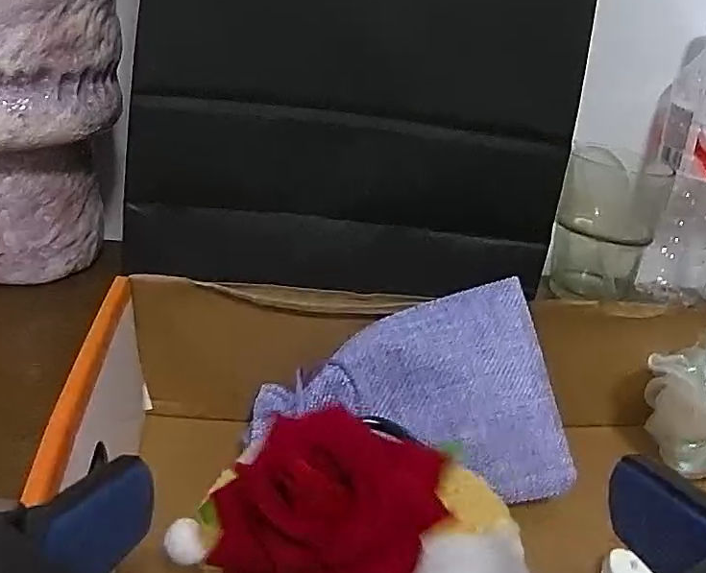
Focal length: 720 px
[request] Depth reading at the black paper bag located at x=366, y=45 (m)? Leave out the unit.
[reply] 0.382
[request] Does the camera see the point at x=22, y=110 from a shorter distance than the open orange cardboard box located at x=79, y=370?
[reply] no
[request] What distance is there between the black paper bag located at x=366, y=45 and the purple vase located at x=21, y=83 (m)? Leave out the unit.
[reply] 0.199
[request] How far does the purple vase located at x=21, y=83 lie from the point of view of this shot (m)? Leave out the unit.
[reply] 0.370
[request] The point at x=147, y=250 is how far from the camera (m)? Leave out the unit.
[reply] 0.416
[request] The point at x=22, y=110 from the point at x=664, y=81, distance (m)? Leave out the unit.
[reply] 0.456
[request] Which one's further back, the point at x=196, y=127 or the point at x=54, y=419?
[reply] point at x=196, y=127
